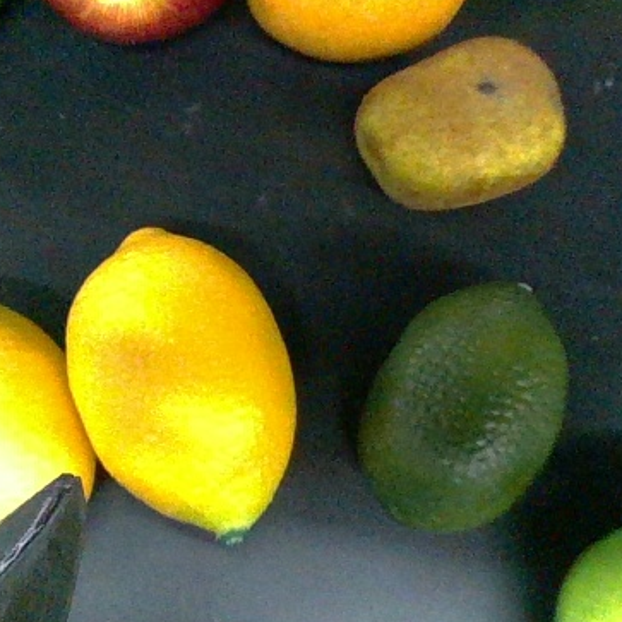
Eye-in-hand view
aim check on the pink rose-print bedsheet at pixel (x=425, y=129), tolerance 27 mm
The camera can't see the pink rose-print bedsheet from here.
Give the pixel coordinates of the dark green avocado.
(x=465, y=405)
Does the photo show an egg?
No
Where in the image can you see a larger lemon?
(x=179, y=379)
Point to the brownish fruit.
(x=460, y=122)
